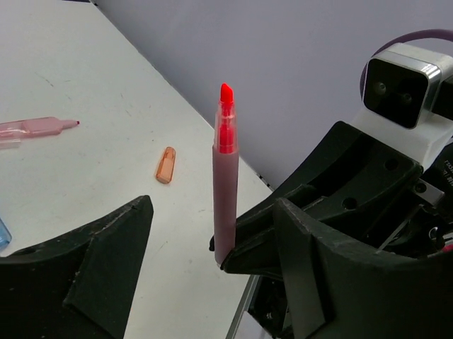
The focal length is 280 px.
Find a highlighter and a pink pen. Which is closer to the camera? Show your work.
Highlighter: at (226, 191), depth ~ 12.4 cm
Pink pen: at (35, 128), depth ~ 37.3 cm
Depths: 12.4 < 37.3
Answer: highlighter
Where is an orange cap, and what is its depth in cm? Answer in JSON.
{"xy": [165, 164], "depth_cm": 49.3}
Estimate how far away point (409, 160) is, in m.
0.157
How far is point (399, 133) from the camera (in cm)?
17.9
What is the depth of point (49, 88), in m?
0.435
